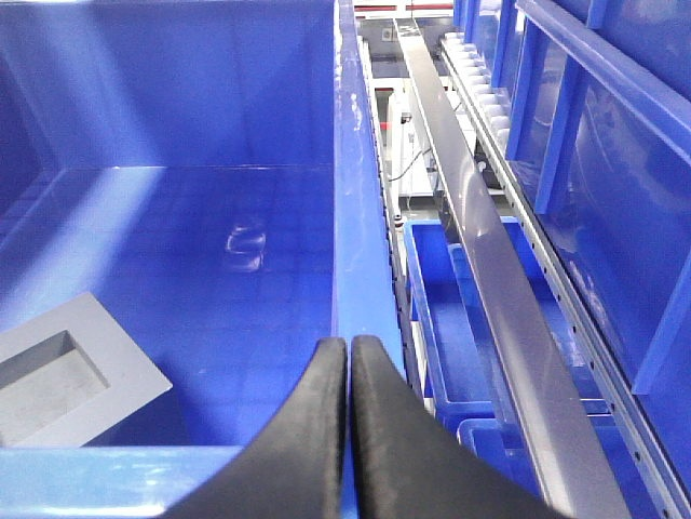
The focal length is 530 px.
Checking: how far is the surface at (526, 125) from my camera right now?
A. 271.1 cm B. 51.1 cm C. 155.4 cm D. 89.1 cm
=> B
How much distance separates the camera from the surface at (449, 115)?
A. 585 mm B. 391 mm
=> A
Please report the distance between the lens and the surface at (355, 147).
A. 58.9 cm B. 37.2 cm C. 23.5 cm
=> C
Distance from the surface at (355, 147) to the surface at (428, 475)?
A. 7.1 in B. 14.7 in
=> A
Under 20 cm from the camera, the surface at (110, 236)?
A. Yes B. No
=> B
